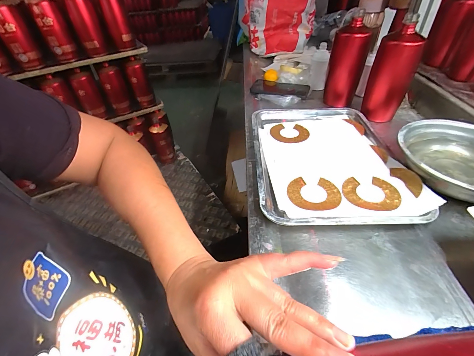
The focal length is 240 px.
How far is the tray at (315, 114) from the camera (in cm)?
46.5
